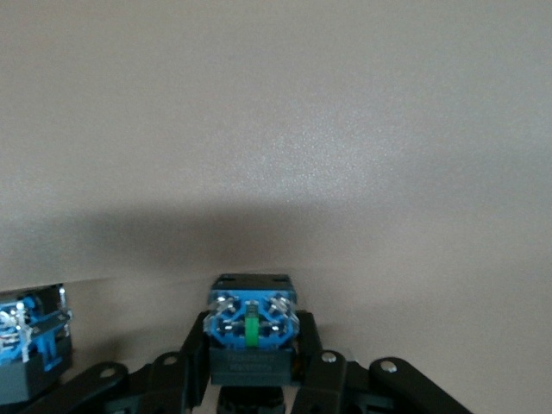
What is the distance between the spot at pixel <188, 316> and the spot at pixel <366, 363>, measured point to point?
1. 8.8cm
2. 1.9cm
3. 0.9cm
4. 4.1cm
1. 8.8cm
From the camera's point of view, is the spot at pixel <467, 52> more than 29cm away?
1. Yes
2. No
2. No
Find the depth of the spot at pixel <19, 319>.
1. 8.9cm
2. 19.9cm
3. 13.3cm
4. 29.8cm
3. 13.3cm
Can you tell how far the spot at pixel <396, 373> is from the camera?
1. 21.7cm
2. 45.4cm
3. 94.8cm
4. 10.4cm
4. 10.4cm
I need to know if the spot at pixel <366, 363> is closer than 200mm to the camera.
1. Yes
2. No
1. Yes
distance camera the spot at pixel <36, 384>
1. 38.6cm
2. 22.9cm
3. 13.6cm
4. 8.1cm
3. 13.6cm
